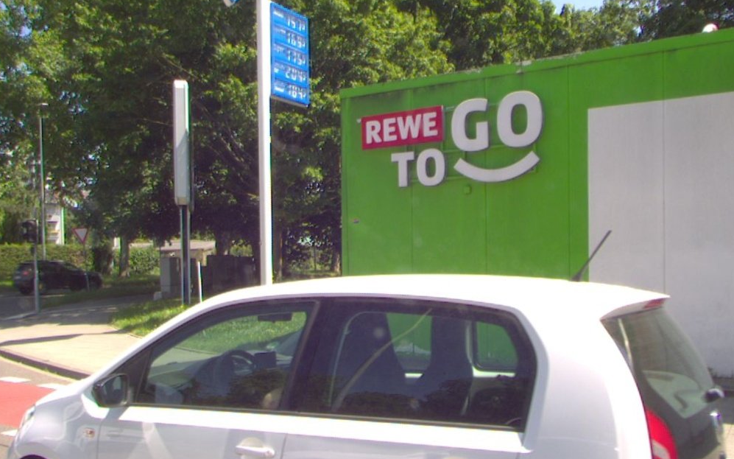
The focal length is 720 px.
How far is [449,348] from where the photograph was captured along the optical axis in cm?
316

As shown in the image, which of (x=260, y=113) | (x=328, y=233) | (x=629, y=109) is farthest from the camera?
(x=328, y=233)

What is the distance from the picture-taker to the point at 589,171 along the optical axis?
890 cm

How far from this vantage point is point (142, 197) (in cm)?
2220

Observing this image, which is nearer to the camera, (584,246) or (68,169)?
(584,246)

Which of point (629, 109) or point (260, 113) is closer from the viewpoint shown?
point (629, 109)

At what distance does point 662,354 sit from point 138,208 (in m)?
21.3

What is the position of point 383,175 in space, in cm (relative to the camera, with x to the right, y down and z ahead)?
(24, -73, 1044)

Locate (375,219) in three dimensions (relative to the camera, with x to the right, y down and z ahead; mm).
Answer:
(115, -131, 10498)

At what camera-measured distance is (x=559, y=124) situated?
912cm

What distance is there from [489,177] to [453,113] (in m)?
1.03

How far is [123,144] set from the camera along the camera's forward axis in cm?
2197

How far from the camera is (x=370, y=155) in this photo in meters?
10.6

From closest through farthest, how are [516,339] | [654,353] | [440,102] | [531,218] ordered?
[516,339]
[654,353]
[531,218]
[440,102]

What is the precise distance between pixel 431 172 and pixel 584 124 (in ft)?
6.97

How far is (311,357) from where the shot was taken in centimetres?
431

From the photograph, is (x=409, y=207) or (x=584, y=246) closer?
(x=584, y=246)

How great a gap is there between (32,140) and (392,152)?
41.3 m

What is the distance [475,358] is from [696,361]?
125 cm

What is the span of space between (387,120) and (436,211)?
56.7 inches

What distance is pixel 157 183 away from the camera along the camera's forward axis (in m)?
23.0

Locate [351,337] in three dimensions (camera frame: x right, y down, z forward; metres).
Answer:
(-0.06, 0.40, 2.77)

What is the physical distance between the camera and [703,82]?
8.30 meters
